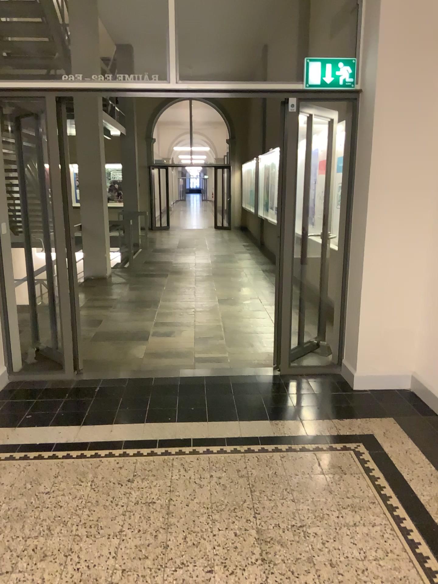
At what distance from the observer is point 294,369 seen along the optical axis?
3947 millimetres

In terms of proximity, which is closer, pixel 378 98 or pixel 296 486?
pixel 296 486

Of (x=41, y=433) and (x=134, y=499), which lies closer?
(x=134, y=499)

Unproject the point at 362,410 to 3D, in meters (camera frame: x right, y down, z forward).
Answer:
(0.98, 0.85, 3.28)

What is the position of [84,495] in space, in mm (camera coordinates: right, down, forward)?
(-654, 1025, 2369)

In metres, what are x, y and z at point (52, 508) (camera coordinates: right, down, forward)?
(-0.78, 1.05, 2.27)

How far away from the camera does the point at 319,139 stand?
4254mm

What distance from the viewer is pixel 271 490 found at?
94.7 inches

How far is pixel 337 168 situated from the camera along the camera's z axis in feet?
13.9

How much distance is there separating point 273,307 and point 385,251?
1107 mm

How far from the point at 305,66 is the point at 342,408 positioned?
244cm

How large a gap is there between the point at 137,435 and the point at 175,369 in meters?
1.17

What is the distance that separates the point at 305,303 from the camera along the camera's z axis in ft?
14.2

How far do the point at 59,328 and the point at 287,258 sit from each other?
76.1 inches

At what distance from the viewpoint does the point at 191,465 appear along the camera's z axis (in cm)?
263

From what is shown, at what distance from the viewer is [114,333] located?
4824 millimetres

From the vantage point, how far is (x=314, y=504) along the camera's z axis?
7.56 feet

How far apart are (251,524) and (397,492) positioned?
2.53 feet

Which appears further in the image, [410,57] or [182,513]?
[410,57]

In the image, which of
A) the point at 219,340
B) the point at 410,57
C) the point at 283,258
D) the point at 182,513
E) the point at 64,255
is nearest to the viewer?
the point at 182,513

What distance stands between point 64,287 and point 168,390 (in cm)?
114

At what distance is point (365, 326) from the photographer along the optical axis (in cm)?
354

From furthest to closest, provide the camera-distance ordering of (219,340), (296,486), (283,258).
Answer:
(219,340), (283,258), (296,486)
